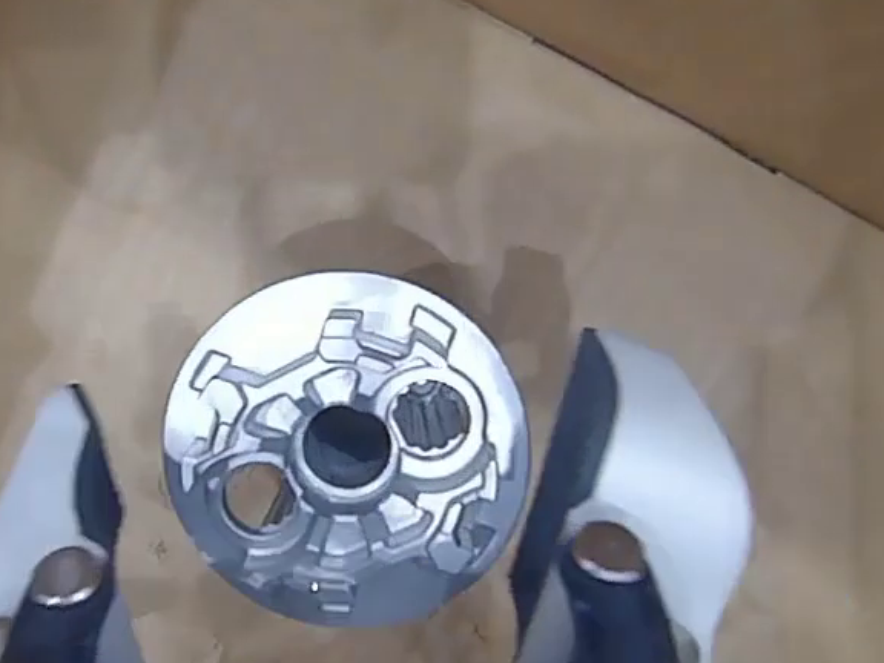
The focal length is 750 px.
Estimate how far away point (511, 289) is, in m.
0.160
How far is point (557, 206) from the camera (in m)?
0.156
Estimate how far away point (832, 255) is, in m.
0.150
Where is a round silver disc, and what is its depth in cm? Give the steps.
Location: (343, 522)
Edges: (347, 272), (347, 626)
Apparent size = 626 - 272 = 354 px
Actual size ≈ 5.7 cm
Depth = focal length × actual size / apparent size = 750 × 5.7 / 354 = 12.1 cm
